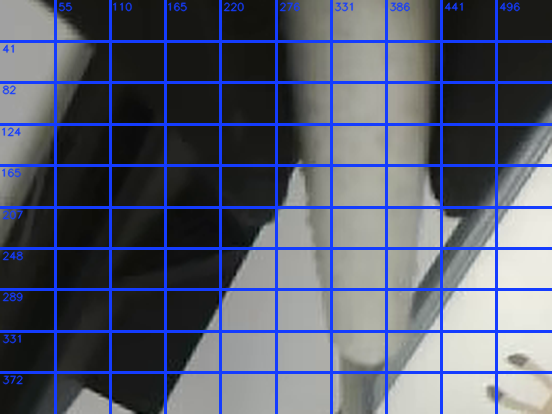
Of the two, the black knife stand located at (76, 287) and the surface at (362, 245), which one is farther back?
the black knife stand located at (76, 287)
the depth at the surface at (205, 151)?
approximately 103 millimetres
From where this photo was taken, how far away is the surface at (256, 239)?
approximately 371 millimetres
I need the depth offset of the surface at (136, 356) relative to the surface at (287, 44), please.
approximately 276 millimetres
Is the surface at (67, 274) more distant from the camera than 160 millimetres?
yes
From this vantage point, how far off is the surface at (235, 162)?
approximately 104 millimetres
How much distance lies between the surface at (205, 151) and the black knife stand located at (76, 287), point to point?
approximately 161 millimetres
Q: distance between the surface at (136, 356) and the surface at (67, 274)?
approximately 119 millimetres
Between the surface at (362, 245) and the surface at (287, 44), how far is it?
approximately 24 millimetres
